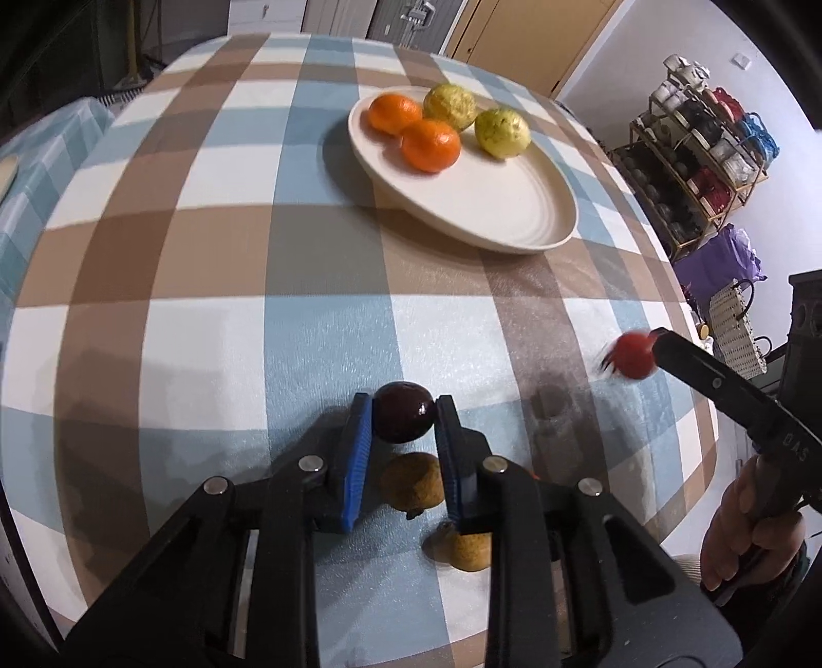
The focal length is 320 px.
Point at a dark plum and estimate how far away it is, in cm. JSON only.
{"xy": [404, 419], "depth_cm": 11.9}
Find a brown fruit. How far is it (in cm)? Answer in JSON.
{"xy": [412, 483], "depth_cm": 10.9}
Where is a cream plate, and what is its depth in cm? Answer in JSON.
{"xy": [514, 206], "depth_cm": 23.5}
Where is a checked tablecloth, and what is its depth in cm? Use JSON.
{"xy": [206, 288], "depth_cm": 13.9}
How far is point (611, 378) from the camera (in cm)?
19.7
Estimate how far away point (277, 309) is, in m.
0.147
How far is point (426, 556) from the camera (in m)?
0.118
